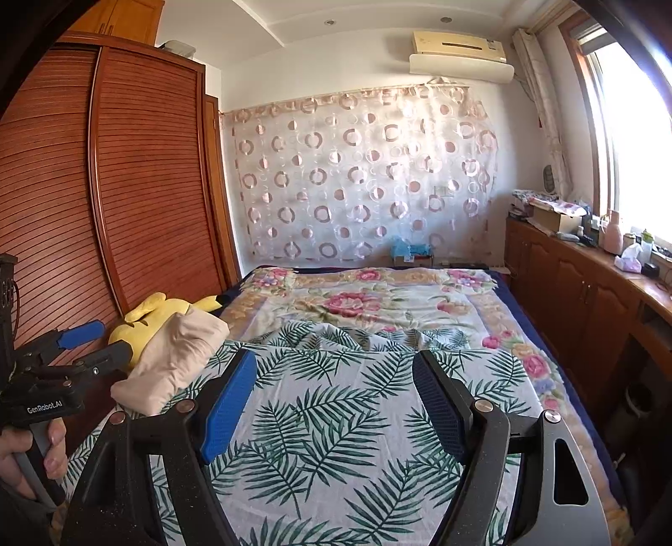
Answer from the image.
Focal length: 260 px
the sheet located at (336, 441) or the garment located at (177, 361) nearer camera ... The sheet.
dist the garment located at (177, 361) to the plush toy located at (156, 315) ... 50.7 cm.
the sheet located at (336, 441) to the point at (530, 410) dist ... 27.1 cm.
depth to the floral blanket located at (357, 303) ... 119.0 cm.
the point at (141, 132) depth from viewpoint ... 70.9 cm.
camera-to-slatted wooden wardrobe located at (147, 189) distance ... 82.3 cm.
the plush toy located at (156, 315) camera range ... 75.6 cm.
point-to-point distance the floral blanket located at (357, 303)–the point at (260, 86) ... 208.2 cm.
